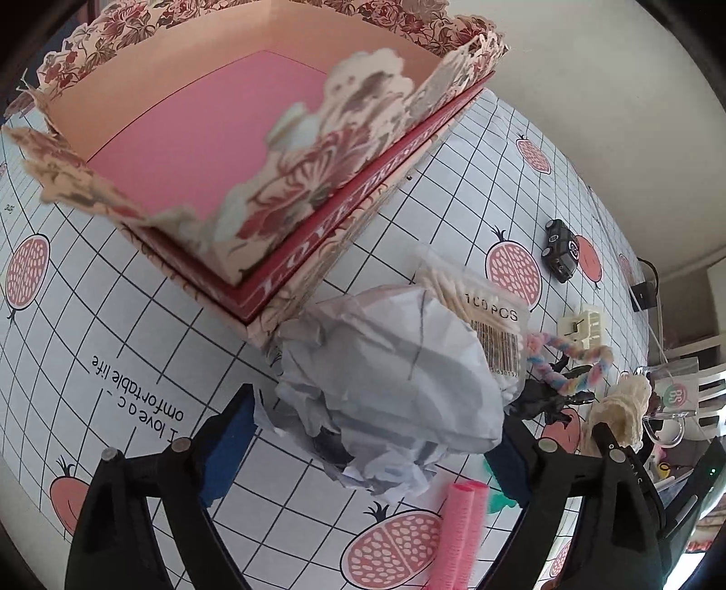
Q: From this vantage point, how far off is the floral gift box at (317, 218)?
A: It's about 2.3 in away.
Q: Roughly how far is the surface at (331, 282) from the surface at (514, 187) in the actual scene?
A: Straight line: 8.6 in.
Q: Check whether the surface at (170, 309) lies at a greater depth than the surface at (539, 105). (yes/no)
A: No
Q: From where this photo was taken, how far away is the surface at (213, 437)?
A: It's about 2.9 in away.
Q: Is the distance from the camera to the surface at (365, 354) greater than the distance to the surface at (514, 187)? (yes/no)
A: No
